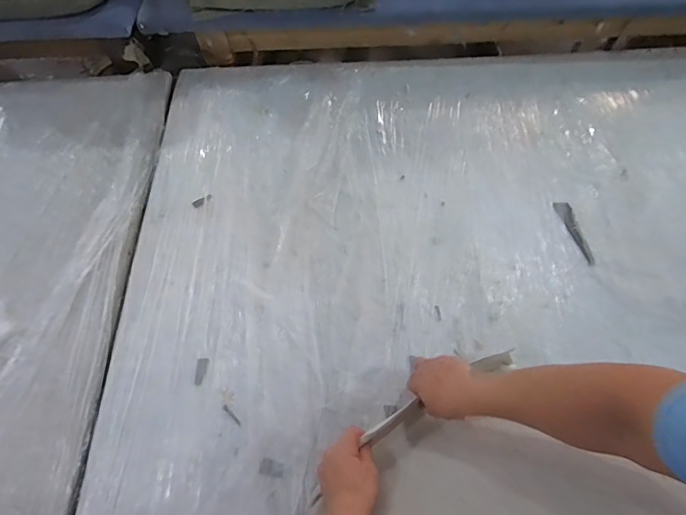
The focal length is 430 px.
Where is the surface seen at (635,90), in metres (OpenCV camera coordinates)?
(0.756, -0.431, 1.110)

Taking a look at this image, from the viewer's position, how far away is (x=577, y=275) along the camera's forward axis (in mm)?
865

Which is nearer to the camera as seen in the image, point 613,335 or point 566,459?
point 566,459

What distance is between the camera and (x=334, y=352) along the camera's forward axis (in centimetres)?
81.9

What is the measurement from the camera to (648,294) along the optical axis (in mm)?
837

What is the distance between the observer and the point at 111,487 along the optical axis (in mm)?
735

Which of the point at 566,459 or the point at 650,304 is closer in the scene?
the point at 566,459

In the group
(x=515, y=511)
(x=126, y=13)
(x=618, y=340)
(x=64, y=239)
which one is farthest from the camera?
(x=126, y=13)

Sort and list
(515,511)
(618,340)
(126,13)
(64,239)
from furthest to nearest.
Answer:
(126,13) → (64,239) → (618,340) → (515,511)

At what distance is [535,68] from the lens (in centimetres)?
116.6

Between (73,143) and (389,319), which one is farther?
(73,143)

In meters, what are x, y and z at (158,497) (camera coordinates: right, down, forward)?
(-0.310, 0.403, 0.721)

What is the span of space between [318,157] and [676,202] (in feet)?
2.600

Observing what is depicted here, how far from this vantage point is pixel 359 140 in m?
1.057

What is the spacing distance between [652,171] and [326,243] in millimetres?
754

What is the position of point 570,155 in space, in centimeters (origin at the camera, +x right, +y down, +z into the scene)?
(53.4, -23.9, 100.8)

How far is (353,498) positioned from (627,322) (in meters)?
0.603

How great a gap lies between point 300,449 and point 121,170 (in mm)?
762

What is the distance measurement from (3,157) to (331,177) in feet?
2.719

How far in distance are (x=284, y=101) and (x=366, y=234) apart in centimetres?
45.5

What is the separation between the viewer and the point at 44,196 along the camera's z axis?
100.2cm

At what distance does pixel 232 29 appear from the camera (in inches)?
46.25

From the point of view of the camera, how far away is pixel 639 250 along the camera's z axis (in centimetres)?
88.7
